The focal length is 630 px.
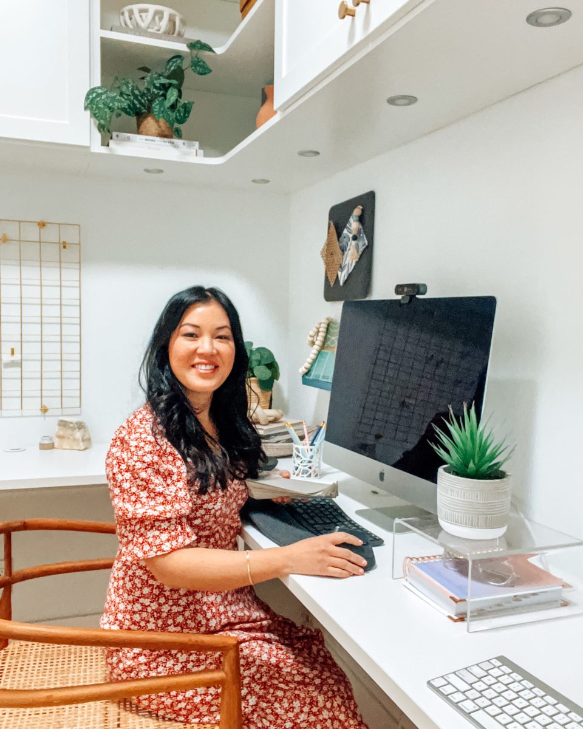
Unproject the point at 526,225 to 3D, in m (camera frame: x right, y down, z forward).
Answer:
(0.48, -0.29, 1.29)

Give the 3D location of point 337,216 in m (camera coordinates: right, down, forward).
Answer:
(0.15, -0.48, 2.04)

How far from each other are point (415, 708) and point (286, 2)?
1460 millimetres

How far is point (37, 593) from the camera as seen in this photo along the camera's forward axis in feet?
7.10

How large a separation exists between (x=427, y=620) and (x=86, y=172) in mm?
1879

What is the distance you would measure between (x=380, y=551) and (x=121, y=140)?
1450 mm

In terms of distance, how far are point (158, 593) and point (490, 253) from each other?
3.34 feet

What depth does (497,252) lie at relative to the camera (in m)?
1.38

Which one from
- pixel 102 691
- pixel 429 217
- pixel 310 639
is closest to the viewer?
pixel 102 691

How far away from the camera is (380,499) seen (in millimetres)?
1603

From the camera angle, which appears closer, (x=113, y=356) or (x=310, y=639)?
(x=310, y=639)

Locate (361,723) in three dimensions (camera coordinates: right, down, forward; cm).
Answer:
(13, 67, 118)

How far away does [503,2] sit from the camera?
0.94 m

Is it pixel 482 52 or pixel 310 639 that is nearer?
pixel 482 52

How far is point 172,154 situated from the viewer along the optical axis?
6.54 feet

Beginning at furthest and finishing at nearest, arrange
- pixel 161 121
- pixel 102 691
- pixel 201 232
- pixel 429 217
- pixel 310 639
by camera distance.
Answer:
pixel 201 232
pixel 161 121
pixel 429 217
pixel 310 639
pixel 102 691

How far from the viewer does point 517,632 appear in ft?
3.07

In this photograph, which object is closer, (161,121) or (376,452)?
(376,452)

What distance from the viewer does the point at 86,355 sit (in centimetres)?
230

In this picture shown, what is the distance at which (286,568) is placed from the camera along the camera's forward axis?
1158mm

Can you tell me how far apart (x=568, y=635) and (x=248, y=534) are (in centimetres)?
68

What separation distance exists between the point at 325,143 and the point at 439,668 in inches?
54.3

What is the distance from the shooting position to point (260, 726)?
113 cm
